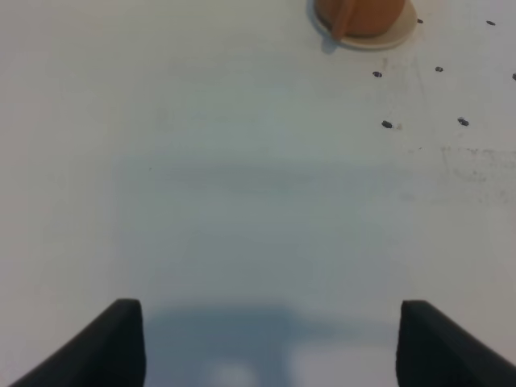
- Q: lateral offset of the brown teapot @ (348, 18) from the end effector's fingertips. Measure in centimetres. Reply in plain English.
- Seen from the wrist camera, the brown teapot @ (348, 18) is offset from the fingertips by 7.9 cm right.
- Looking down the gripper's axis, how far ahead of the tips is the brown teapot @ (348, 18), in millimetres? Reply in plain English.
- Projected onto the approach axis, the distance from the fingertips to the brown teapot @ (348, 18) comes to 383 mm.
